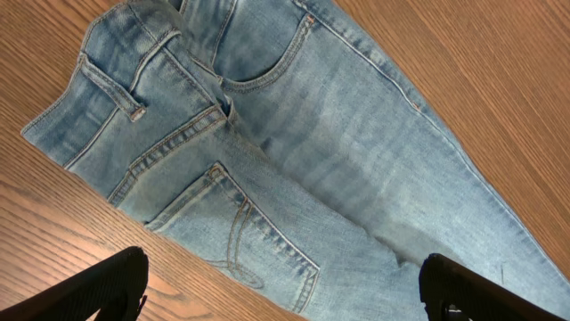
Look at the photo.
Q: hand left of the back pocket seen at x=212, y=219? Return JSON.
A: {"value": false}
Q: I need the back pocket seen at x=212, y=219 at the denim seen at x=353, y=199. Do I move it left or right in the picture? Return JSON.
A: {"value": "right"}
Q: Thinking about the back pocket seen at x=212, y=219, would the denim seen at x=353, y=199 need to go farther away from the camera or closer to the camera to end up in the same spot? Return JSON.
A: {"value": "closer"}
